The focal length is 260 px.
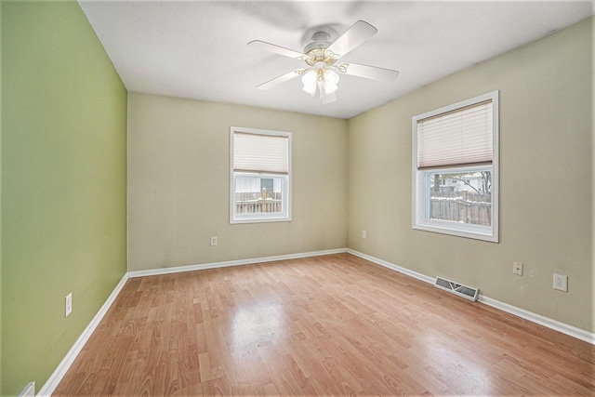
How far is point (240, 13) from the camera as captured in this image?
1.95m

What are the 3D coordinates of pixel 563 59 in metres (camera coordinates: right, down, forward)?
(2.15, -1.12, 2.12)

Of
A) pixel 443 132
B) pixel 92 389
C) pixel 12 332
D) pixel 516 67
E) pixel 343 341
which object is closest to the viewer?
pixel 12 332

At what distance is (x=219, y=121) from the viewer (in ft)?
12.8

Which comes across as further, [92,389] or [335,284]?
[335,284]

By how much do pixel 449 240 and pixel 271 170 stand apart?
8.76 feet

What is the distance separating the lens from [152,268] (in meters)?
3.57

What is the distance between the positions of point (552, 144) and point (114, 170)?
13.6 feet

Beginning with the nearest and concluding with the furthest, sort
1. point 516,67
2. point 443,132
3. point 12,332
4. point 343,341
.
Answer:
point 12,332 → point 343,341 → point 516,67 → point 443,132

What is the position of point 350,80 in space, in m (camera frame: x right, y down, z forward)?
(0.63, -1.42, 3.15)

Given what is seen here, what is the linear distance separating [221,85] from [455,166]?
2.93m

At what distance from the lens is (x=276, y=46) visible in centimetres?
197

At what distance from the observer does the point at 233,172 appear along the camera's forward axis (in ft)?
13.1

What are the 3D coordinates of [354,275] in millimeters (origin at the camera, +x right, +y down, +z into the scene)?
(771, 1040, 3543)

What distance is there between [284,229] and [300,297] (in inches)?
65.3

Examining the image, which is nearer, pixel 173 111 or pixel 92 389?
pixel 92 389

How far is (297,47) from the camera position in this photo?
7.90ft

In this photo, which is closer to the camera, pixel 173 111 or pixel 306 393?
pixel 306 393

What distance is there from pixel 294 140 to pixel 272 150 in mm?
407

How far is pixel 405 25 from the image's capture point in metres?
2.09

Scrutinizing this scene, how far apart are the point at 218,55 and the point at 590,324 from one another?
380 cm

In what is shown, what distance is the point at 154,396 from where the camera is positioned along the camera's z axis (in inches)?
56.9

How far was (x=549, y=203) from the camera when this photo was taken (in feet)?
7.20
